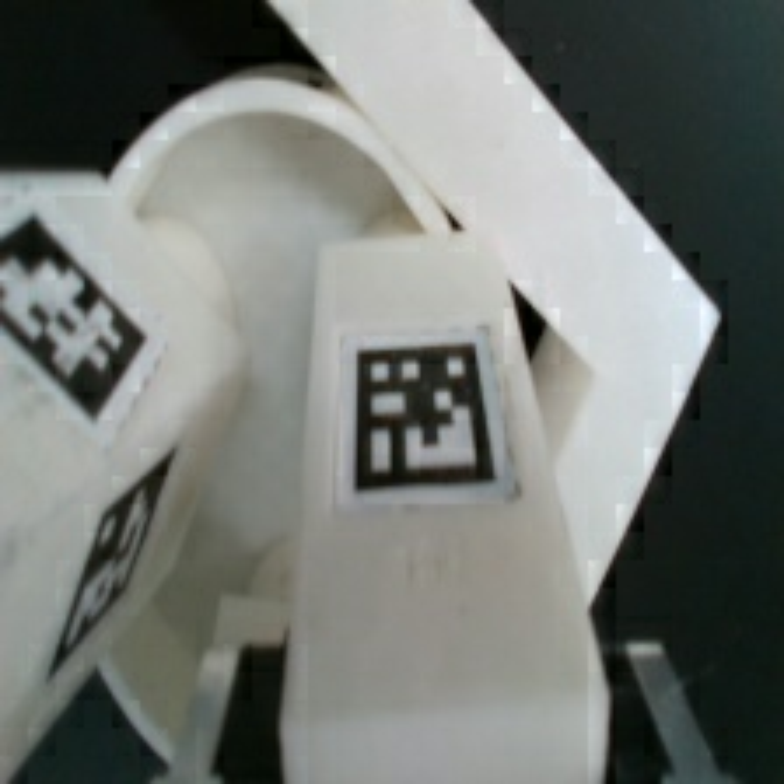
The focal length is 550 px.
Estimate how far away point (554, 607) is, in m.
0.063
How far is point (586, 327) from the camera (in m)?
0.117
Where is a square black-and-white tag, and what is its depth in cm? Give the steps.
Position in the image: (421, 414)
Edge pixels: (344, 416), (502, 416)
Span in pixels = 502 - 344 = 158 px
Actual span ≈ 2.2 cm
Depth = focal length × actual span / span in pixels = 550 × 2.2 / 158 = 7.7 cm
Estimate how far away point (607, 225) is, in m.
0.113
